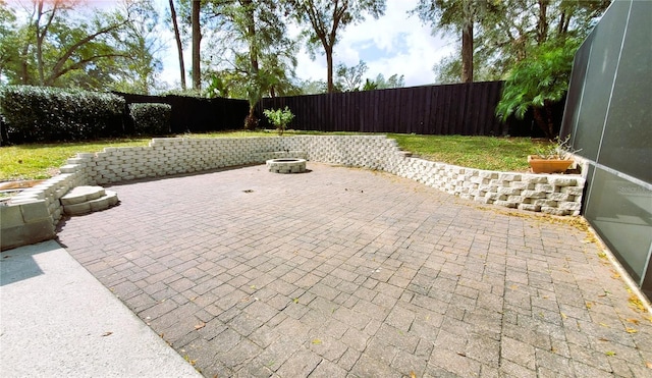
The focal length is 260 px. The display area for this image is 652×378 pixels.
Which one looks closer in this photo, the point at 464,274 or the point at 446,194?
the point at 464,274

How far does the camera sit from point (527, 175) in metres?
4.06

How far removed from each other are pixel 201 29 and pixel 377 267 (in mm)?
19138

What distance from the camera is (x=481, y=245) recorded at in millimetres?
2957

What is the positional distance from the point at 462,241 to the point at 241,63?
655 inches

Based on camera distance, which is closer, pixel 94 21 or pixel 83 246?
pixel 83 246

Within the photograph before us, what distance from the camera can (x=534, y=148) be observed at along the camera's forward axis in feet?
19.8

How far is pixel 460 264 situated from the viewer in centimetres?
253

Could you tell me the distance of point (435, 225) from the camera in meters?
3.56

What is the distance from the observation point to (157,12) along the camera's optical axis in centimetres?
1720

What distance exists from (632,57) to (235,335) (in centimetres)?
464

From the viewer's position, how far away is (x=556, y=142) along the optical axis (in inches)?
248

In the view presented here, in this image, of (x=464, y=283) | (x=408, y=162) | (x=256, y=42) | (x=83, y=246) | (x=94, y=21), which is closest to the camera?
(x=464, y=283)

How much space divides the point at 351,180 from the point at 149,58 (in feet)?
68.7

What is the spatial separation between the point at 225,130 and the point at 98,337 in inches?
459

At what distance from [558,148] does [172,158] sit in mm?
9015

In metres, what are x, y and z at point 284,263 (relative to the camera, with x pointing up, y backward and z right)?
(-0.74, -2.57, -0.41)

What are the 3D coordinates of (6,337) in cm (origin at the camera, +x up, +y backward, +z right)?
(-93, -161, -199)

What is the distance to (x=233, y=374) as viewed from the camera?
1.38 m

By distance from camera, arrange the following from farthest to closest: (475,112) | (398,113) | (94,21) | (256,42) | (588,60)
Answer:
(94,21) > (256,42) > (398,113) > (475,112) > (588,60)

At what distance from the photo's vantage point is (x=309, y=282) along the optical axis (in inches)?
87.8

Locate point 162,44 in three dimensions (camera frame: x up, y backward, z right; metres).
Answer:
(10.95, -19.52, -12.38)

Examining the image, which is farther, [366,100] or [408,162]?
[366,100]
